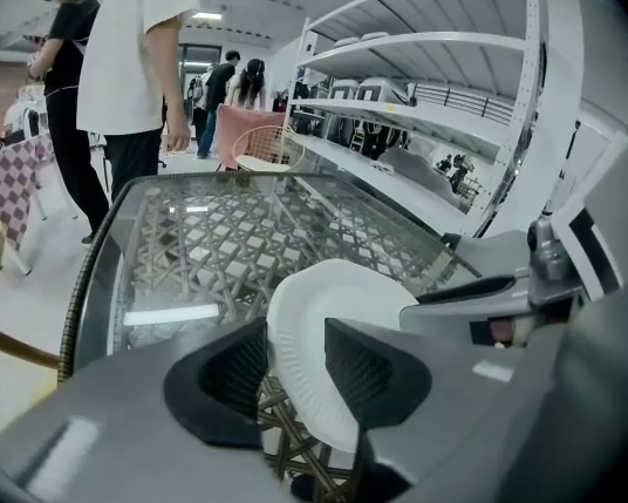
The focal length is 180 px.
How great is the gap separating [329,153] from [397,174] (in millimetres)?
577

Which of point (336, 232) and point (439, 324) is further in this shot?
point (336, 232)

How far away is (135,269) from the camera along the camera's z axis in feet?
0.468

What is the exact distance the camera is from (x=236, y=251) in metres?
0.218

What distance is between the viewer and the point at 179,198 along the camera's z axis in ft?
0.857

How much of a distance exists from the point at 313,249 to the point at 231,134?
156.5 cm

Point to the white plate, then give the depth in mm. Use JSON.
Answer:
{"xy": [322, 287], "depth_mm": 130}

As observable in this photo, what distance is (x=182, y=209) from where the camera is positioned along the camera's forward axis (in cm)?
24.3

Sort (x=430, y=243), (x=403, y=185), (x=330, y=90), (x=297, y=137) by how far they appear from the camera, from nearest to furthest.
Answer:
(x=430, y=243), (x=403, y=185), (x=330, y=90), (x=297, y=137)

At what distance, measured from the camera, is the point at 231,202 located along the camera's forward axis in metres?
0.303

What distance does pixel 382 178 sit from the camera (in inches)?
38.42

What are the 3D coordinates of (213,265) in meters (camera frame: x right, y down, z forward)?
(-0.117, 0.018, 0.190)

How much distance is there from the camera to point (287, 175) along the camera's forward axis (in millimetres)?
482

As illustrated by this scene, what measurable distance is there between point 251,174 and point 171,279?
35.0 cm

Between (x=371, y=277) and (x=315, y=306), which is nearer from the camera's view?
(x=315, y=306)

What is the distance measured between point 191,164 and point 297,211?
276.1cm

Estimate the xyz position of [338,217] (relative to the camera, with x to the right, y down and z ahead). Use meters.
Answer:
(0.051, -0.071, 0.370)

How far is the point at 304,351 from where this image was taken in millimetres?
108
